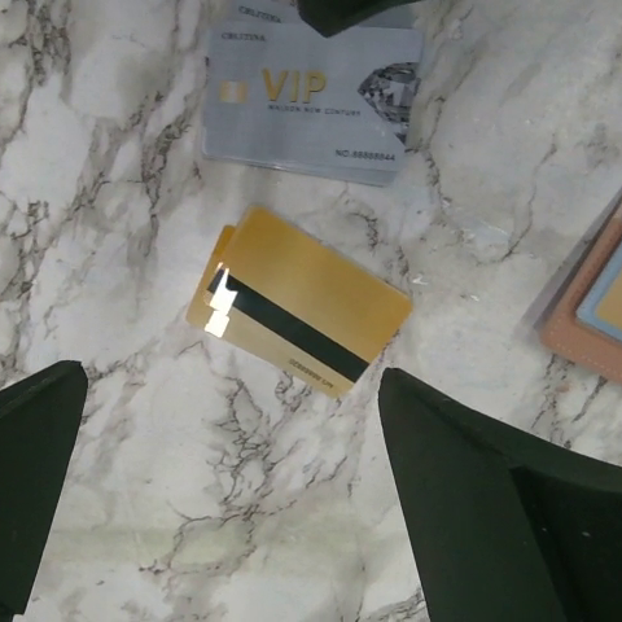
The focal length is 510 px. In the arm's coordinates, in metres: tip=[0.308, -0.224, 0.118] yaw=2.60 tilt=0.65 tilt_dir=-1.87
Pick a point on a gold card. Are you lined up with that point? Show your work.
Gold card: at (277, 294)
Where the gripper would land if lowered straight down: (272, 306)
Gap right in the picture ≈ 0.002 m
Gap up in the picture ≈ 0.006 m
Picture right, in the arm's axes = (cos(yaw), sin(yaw)) = (cos(2.60), sin(2.60)) = (-0.857, 0.516)
Picture up, in the arm's axes = (-sin(yaw), cos(yaw)) = (-0.516, -0.857)
Move = gap right · picture right + gap up · picture up = 0.002 · (-0.857, 0.516) + 0.006 · (-0.516, -0.857) = (-0.005, -0.004) m
New position = tip + move = (0.308, -0.224) + (-0.005, -0.004) = (0.303, -0.228) m
Length of the move = √((-0.005)² + (-0.004)²) = 0.006 m
Lined up (within 0.02 m)? 0.006 < 0.02, so yes
